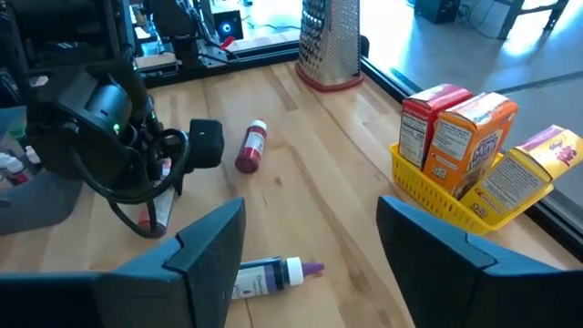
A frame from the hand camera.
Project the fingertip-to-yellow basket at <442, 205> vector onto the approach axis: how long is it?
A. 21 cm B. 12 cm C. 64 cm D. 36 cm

A.

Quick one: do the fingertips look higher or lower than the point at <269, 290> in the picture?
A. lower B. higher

B.

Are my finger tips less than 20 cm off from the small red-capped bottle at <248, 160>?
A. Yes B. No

B.

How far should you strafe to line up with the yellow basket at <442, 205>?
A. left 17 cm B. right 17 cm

B.

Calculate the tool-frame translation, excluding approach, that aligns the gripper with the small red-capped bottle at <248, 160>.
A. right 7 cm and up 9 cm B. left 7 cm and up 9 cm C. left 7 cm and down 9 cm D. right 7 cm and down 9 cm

C.

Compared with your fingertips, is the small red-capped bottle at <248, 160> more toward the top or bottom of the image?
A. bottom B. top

B.

